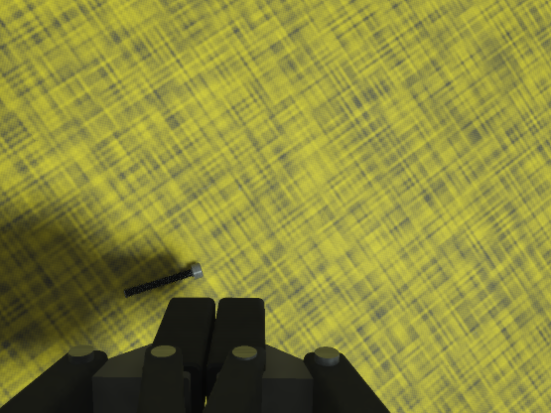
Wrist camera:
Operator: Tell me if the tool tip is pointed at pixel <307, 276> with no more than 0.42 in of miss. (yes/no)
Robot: No
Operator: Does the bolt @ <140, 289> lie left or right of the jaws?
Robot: Left
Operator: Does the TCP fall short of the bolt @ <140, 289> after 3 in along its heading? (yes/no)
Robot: No
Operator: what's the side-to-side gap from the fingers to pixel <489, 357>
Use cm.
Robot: Right by 8.8 cm
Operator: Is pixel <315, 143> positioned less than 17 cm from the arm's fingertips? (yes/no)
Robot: Yes
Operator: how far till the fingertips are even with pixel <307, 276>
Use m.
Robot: Approximately 0.047 m
